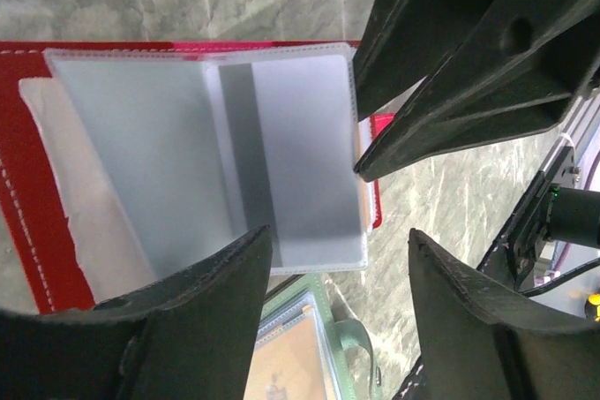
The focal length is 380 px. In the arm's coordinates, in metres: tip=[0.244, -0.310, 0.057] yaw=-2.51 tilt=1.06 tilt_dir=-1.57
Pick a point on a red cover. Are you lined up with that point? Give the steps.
Red cover: at (13, 154)
Going straight down, the gripper lands at: (317, 230)
Offset right in the image ≈ -0.091 m
Offset up in the image ≈ 0.032 m
Image right, in the arm's axes = (cos(yaw), sin(yaw)) = (cos(-2.51), sin(-2.51)) = (-0.807, -0.590)
Image up, in the arm's axes = (-sin(yaw), cos(yaw)) = (0.590, -0.807)
Move = offset right × image right + offset up × image up = -0.091 × (-0.807, -0.590) + 0.032 × (0.590, -0.807) = (0.092, 0.028) m
Target = tip + move = (0.244, -0.310) + (0.092, 0.028) = (0.336, -0.282) m
Distance to move = √(0.092² + 0.028²) = 0.096 m
Lined up (within 0.02 m)? 0.096 ≥ 0.02, so no
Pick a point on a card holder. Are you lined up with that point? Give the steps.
Card holder: at (229, 137)
Going straight down, the gripper lands at: (317, 230)
Offset right in the image ≈ -0.024 m
Offset up in the image ≈ 0.039 m
Image right, in the arm's axes = (cos(yaw), sin(yaw)) = (cos(-2.51), sin(-2.51)) = (-0.807, -0.590)
Image up, in the arm's axes = (-sin(yaw), cos(yaw)) = (0.590, -0.807)
Move = offset right × image right + offset up × image up = -0.024 × (-0.807, -0.590) + 0.039 × (0.590, -0.807) = (0.042, -0.017) m
Target = tip + move = (0.244, -0.310) + (0.042, -0.017) = (0.286, -0.327) m
Distance to move = √(0.042² + (-0.017)²) = 0.045 m
Lined up (within 0.02 m)? 0.045 ≥ 0.02, so no
